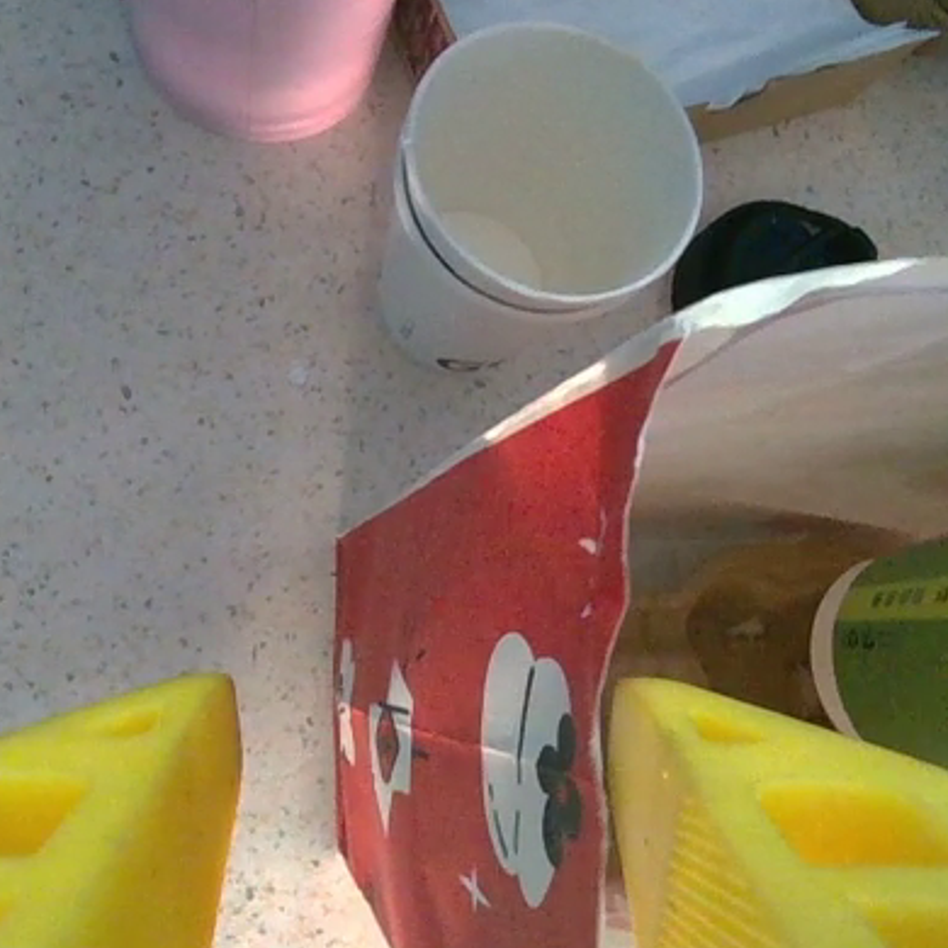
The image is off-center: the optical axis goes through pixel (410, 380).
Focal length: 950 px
1. Relative to the camera, what is the 3D location of the white cup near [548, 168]? Give three values in meters along the axes x right, y down, z forward.
(0.047, -0.072, 0.325)
